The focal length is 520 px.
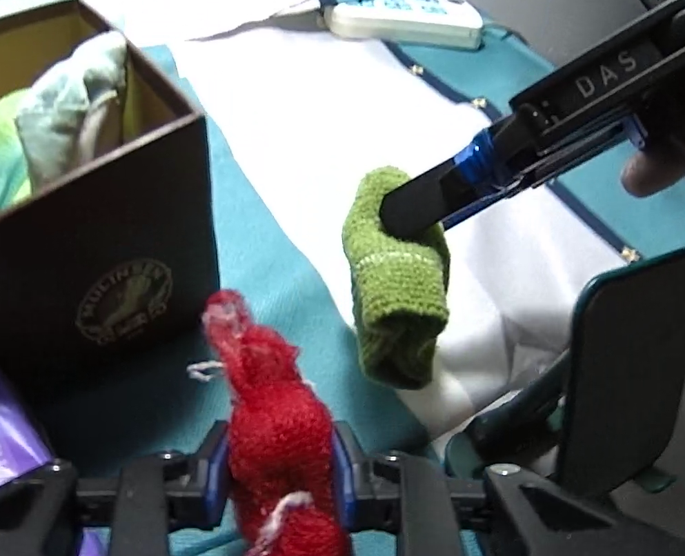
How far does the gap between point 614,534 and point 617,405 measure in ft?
0.279

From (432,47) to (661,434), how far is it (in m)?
0.460

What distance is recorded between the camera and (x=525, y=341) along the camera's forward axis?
259 millimetres

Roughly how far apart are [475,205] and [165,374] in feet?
0.483

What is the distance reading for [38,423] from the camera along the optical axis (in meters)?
0.177

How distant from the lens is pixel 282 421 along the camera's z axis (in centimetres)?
11.5

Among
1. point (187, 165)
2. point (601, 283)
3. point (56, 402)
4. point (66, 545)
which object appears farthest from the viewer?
point (56, 402)

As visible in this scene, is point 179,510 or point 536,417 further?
point 536,417

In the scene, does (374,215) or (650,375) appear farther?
(374,215)

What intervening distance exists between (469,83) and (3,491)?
0.480 metres

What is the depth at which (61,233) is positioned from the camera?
0.145 meters

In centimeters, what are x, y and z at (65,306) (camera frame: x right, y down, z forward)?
(-9.8, 0.9, 16.5)

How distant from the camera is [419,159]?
35.3cm

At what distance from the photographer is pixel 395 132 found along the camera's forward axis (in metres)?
0.374

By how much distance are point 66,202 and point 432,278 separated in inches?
4.84

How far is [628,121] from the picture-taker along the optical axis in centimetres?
14.9

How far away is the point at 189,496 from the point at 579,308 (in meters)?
0.104

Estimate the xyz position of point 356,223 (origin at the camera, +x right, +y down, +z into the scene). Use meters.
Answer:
(0.005, -0.020, 0.194)

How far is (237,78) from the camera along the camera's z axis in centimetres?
39.3

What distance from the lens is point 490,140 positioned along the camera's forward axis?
0.504 ft

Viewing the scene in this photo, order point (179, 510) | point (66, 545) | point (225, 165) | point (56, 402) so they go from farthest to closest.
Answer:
point (225, 165) → point (56, 402) → point (179, 510) → point (66, 545)

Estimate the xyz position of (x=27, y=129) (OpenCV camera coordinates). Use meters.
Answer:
(-0.118, -0.059, 0.163)

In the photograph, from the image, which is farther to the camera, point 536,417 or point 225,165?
point 225,165
